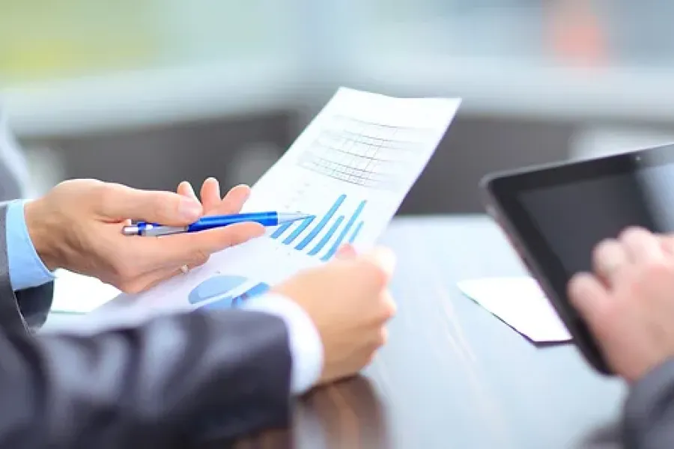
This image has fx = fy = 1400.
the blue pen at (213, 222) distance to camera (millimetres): 1053
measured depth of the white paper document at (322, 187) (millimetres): 1058
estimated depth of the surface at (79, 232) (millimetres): 1099
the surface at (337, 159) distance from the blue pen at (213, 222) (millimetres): 106
